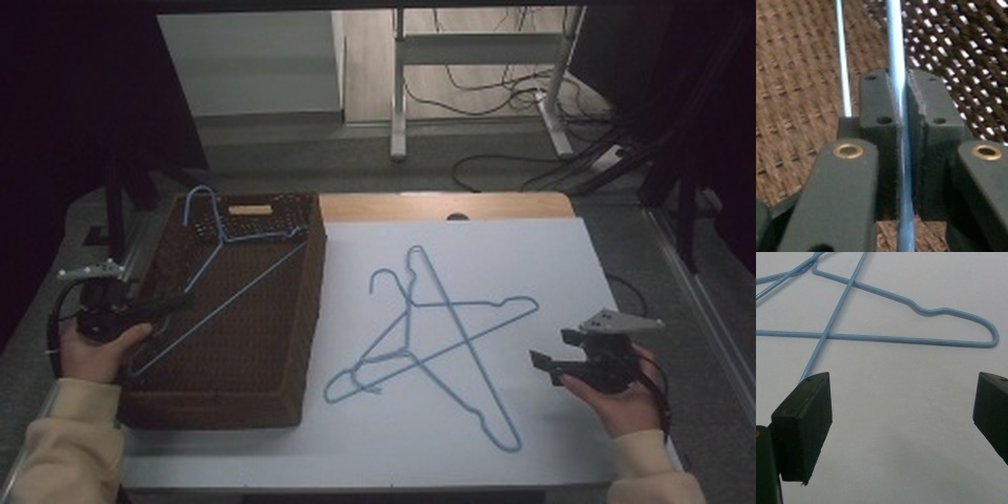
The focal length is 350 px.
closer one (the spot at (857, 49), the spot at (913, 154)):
the spot at (913, 154)
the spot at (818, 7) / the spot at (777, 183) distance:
6.8 inches
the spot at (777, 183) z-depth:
8.5 inches
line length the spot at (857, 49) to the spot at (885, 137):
9.0 inches
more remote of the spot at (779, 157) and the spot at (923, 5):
the spot at (923, 5)
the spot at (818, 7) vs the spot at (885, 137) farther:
the spot at (818, 7)
